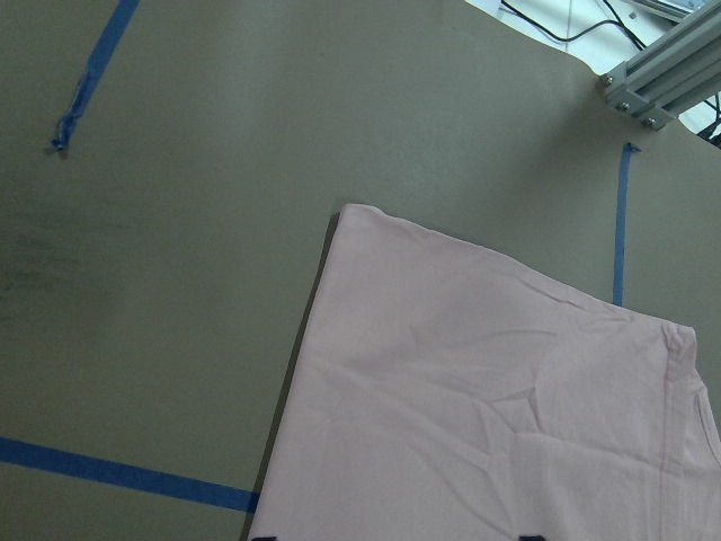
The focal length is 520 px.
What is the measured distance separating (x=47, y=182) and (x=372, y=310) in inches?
7.61

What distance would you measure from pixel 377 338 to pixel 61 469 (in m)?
0.178

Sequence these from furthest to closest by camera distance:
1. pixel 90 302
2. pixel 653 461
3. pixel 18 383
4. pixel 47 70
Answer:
pixel 653 461 → pixel 47 70 → pixel 90 302 → pixel 18 383

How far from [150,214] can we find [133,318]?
59 millimetres

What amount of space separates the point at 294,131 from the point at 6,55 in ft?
0.534

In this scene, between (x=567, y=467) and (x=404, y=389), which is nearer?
(x=404, y=389)

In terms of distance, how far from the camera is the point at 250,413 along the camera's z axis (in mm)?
285

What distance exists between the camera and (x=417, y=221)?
1.181ft

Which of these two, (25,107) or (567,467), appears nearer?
(25,107)

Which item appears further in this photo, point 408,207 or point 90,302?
point 408,207

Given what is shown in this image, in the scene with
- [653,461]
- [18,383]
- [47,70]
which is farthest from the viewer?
[653,461]

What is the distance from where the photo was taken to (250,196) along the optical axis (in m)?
0.317

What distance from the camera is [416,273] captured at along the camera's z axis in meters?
0.347

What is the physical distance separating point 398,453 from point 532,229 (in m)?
0.198

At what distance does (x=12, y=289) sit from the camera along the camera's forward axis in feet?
0.841

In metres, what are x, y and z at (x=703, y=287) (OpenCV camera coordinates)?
(0.300, 0.013, 0.458)

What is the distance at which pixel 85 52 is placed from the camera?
11.84 inches

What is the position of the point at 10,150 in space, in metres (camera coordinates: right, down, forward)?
(-0.183, -0.064, 0.272)

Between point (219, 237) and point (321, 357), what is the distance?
0.302 ft

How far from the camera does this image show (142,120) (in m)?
0.303

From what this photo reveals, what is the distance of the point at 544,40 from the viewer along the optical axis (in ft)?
2.061

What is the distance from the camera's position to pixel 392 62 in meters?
0.388

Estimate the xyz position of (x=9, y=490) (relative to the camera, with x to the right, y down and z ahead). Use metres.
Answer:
(-0.159, 0.098, 0.235)
